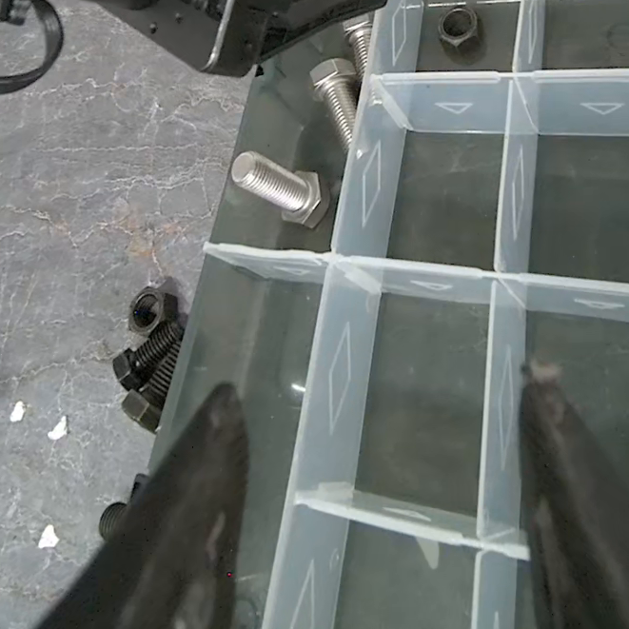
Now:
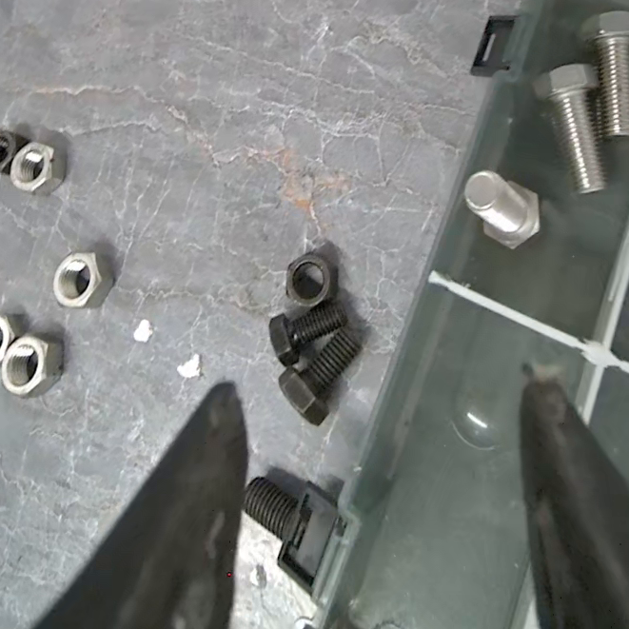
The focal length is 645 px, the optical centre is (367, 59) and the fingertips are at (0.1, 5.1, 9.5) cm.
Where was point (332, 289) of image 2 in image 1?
[168, 314]
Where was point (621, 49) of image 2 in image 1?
[365, 39]
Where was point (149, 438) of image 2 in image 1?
[27, 507]
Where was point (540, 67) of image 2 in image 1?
[306, 71]
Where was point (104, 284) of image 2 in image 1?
out of view
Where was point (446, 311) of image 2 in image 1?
[261, 300]
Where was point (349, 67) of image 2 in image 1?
[176, 130]
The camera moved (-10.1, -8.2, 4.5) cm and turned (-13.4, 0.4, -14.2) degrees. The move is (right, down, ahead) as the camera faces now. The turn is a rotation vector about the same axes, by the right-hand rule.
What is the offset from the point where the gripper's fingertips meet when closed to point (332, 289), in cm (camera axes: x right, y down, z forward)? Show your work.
In image 1: (168, 314)
Lens distortion: small
Without the rotation = (168, 314) rotated by (13.4, -0.4, 14.2) degrees = (138, 100)
Parallax in x = 138 - 332 = -194 px
Pixels from centre = 138 - 367 = -229 px
Depth = (focal length * move right - pixels from centre * move ahead) / parallax = (645 * (-10.1) - (-229) * 4.5) / (-194) = (-6514.5 - (-1030.5)) / (-194) = -5484 / (-194) = 28.3 cm
Right of the camera ~ -1.5 cm
Down from the camera ~ 9.4 cm
From the fingertips = (right, down, depth) - fingertips = (-1.5, 9.4, 28.3) - (0.1, 5.1, 9.5) = (-1.6, 4.3, 18.8) cm
Is that point where the fingertips would close? no
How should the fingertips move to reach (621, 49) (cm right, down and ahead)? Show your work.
In image 1: (365, 39)
Lens distortion: small
Without the rotation = (365, 39) rotated by (13.4, -0.4, 14.2) degrees = (385, -115)
Parallax in x = 385 - 621 = -236 px
Pixels from centre = 385 - 367 = 18 px
Depth = (focal length * move right - pixels from centre * move ahead) / parallax = (645 * (-10.1) - 18 * 4.5) / (-236) = (-6514.5 - 81) / (-236) = -6595.5 / (-236) = 27.9 cm
Right of the camera = (x - centre x) * depth / focal length = (621 - 367) * 27.9 / 645 = 11.0 cm
Down from the camera = (y - centre y) * depth / focal length = (49 - 59) * 27.9 / 645 = -0.4 cm
From the fingertips = (right, down, depth) - fingertips = (11.0, -0.4, 27.9) - (0.1, 5.1, 9.5) = (10.9, -5.5, 18.4) cm
Is that point where the fingertips would close? no
